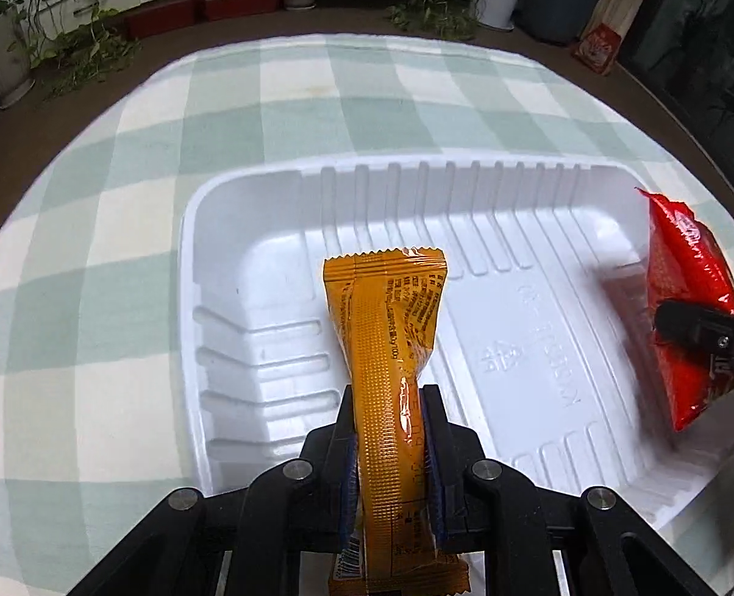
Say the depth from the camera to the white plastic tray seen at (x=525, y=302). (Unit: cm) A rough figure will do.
17 cm
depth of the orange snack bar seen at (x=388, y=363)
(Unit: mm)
104 mm
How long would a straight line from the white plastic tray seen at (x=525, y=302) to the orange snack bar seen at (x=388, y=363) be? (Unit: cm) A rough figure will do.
10 cm
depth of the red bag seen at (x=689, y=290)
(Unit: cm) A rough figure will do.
12 cm
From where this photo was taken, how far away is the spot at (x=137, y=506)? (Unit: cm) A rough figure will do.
11 cm
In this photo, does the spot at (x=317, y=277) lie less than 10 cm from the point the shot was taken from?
no
